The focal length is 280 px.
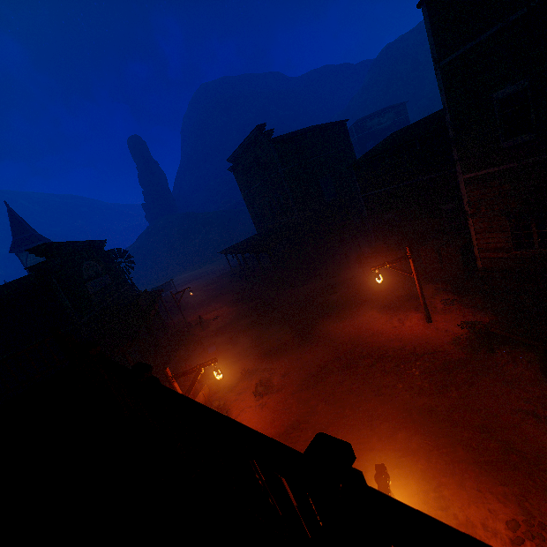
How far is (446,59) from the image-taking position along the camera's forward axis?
9728mm

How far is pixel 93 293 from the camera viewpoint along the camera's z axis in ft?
52.3

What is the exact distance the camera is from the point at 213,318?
23.3m

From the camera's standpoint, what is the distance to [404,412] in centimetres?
809

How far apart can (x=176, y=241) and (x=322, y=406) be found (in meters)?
67.6

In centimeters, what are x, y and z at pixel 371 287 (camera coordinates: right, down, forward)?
(597, 84, 1713)

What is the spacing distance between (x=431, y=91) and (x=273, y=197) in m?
67.1

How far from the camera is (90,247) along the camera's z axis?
59.6ft

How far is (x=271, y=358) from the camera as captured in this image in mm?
13757

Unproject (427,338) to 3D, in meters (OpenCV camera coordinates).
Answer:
(5.88, 2.48, 10.75)

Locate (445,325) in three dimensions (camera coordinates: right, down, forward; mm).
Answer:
(6753, 2036, 11090)

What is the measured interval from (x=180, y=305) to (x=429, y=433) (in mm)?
28150

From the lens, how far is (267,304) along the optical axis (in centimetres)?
2143

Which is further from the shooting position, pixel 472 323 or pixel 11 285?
pixel 11 285

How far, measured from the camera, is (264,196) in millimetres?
27888

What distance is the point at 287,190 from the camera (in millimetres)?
23757

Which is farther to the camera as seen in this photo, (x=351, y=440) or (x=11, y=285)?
(x=11, y=285)

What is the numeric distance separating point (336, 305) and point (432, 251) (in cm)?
578

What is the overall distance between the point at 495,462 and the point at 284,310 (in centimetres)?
1357

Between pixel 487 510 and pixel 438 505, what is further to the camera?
pixel 438 505

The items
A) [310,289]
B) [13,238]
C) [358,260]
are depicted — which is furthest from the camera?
[13,238]

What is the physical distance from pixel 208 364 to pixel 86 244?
13726mm

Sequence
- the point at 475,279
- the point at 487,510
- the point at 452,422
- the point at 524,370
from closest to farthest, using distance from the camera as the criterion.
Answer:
the point at 487,510
the point at 452,422
the point at 524,370
the point at 475,279
